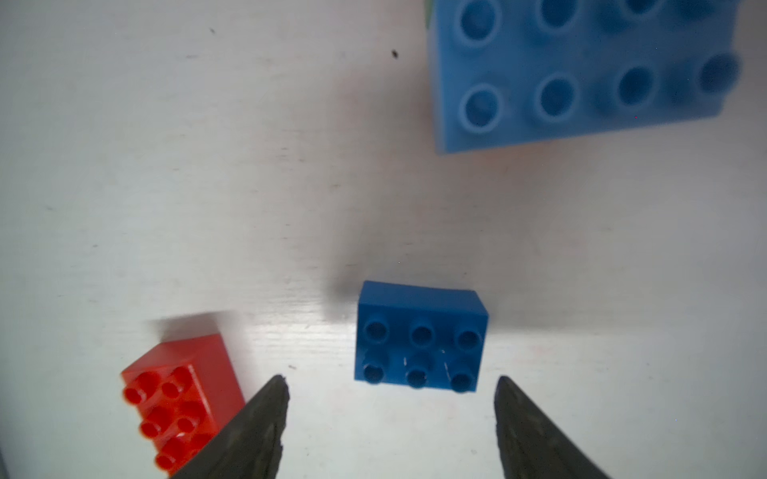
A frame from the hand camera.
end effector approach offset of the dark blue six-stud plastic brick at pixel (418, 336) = 1 cm
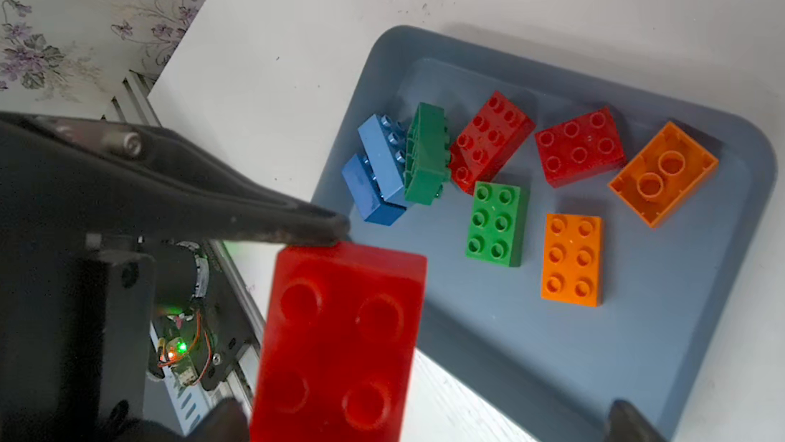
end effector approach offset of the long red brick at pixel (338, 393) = 1 cm
